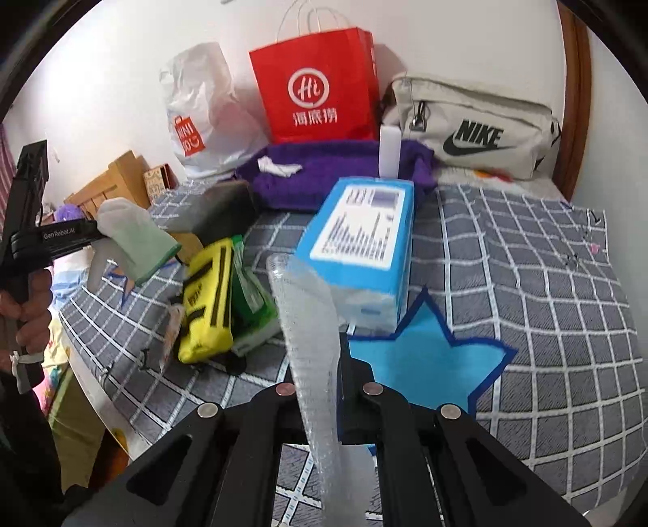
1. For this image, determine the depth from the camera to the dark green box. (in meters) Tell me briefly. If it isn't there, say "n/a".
n/a
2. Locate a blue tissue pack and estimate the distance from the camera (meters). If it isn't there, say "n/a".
361,259, 0.19 m
